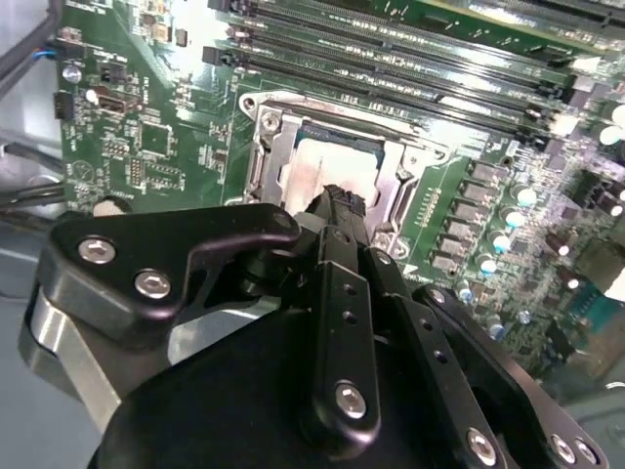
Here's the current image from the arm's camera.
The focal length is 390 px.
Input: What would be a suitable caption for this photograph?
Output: Black robotic gripper over computer hardware
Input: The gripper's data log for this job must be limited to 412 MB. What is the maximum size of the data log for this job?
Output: The data log must not exceed 412 MB.
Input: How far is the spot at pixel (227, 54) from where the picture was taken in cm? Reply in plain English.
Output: It's roughly 17.0 centimetres from the lens.
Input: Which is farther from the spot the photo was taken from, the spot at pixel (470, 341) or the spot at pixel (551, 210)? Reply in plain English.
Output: The spot at pixel (551, 210) sits farther back.
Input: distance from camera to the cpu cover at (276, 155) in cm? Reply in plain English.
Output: The cpu cover at (276, 155) sits about 18.7 centimetres away.
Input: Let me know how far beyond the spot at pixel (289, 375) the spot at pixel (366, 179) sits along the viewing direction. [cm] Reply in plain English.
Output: My estimate is 11.8 centimetres.
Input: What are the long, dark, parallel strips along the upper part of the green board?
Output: They appear to be memory module slots.
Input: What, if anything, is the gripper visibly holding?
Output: No held object is plainly visible, although the gripper's tip is partly over the processor area.
